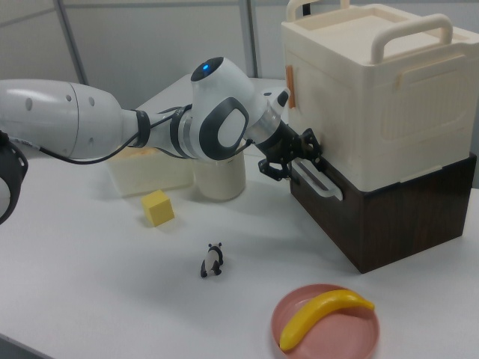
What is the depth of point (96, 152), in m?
0.639
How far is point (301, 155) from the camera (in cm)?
94.6
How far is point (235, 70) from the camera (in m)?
0.793
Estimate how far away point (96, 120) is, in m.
0.616
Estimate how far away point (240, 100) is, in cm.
80.3
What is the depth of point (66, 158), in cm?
63.7
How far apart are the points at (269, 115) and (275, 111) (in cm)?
2.3
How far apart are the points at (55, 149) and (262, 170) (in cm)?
46.1
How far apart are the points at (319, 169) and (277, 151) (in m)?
0.137
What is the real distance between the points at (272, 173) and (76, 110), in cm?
47.5
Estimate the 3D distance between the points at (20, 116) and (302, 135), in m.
0.545
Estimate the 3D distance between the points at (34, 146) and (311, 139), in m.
0.535
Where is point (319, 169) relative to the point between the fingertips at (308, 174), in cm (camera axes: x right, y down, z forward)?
2.1, -1.1, -2.2
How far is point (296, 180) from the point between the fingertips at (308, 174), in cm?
3.3
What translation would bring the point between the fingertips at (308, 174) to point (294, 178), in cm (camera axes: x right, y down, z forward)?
-3.3, 0.8, -1.2
